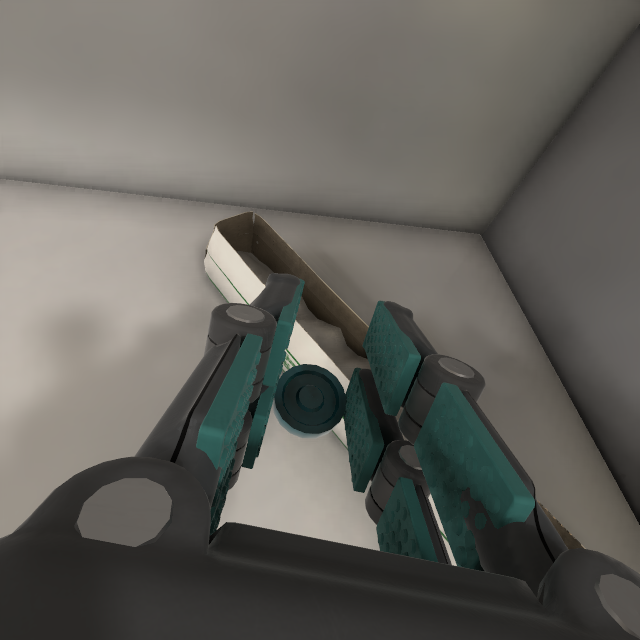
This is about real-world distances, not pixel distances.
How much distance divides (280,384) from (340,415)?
2.7cm

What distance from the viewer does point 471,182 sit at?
349 millimetres

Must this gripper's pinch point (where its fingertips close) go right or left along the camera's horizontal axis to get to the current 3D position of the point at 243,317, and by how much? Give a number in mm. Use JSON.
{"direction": "left", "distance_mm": 19}

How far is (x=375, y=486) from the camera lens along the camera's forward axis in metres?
0.105

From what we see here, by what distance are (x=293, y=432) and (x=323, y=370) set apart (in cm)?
2.9

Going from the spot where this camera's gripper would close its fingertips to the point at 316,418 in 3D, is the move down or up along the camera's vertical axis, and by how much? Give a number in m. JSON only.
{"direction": "down", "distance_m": 0.021}

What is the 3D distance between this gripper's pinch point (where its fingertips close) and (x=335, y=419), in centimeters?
2.6

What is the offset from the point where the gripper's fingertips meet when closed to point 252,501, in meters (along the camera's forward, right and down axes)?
(0.068, -0.038, 0.081)

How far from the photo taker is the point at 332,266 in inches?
12.55

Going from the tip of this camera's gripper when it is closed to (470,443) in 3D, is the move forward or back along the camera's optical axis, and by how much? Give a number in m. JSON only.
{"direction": "back", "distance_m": 0.060}

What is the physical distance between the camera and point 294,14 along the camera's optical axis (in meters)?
0.229

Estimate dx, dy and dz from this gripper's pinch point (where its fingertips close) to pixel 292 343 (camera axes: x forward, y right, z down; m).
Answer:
(0.092, -0.018, -0.003)

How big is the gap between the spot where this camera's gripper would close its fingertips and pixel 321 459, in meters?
0.112

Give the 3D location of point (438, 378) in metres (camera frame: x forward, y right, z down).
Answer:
(0.087, 0.029, 0.014)

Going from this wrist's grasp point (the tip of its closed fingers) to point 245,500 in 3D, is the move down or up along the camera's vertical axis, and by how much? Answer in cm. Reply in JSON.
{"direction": "down", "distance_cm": 8.1}

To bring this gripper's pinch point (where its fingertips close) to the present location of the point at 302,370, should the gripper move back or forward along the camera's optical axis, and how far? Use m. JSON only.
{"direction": "forward", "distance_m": 0.023}

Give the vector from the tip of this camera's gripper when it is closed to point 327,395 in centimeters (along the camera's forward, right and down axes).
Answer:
(2.1, 0.2, 1.4)

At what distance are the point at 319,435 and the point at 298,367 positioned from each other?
2.9 cm

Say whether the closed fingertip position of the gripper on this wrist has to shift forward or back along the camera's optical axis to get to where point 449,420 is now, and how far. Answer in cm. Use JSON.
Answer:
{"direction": "back", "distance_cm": 5.0}

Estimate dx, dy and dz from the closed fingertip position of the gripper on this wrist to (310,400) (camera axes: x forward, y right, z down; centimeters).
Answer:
(1.6, -0.5, 1.5)
